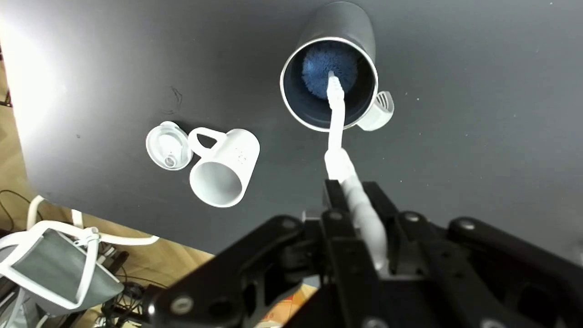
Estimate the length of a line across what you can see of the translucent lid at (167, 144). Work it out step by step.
True span ~ 8.8 cm
Edges: (155, 126), (183, 168)
Span in the image = sqrt((183 - 155)**2 + (168 - 126)**2) = 50 px
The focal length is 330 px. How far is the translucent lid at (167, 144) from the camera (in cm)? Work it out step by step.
Distance from the camera = focal length * true span / span in the image = 330 * 8.8 / 50 = 58.1 cm
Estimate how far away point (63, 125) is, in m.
0.64
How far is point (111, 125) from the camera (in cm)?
62.5
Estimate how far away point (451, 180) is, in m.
0.57
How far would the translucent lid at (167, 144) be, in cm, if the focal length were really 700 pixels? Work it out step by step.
Distance from the camera = focal length * true span / span in the image = 700 * 8.8 / 50 = 123.2 cm
